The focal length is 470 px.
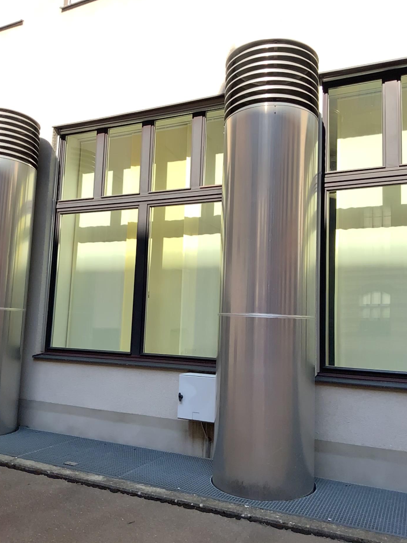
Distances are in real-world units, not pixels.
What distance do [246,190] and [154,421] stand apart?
2.54 meters

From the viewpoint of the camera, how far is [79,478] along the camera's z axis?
3.66 meters

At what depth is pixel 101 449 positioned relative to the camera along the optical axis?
453cm

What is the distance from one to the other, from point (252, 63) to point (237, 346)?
2300mm

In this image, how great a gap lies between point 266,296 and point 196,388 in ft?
4.30

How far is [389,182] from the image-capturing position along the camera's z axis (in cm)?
415

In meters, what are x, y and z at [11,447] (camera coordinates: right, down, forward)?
(-1.78, 1.64, 4.37)

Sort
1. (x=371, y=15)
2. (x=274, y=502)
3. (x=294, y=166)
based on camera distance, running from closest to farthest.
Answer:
(x=274, y=502) → (x=294, y=166) → (x=371, y=15)

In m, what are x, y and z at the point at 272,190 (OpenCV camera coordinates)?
(0.53, -0.62, 3.59)

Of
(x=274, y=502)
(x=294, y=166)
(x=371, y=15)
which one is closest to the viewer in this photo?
(x=274, y=502)

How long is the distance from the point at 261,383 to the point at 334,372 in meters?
0.98

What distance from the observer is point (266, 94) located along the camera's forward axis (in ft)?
12.2

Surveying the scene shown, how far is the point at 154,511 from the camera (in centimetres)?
314

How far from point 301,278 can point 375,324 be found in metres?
1.33

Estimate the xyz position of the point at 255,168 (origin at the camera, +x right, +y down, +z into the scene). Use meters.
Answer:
(0.40, -0.80, 3.63)

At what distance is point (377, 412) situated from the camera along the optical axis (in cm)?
386

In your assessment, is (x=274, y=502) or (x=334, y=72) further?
(x=334, y=72)

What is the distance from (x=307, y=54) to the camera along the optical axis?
12.1 feet

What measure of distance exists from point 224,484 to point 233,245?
1.79 metres

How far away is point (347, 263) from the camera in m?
4.66

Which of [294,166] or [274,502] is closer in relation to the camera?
[274,502]

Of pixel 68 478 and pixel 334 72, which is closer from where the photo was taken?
pixel 68 478

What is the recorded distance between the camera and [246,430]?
135 inches
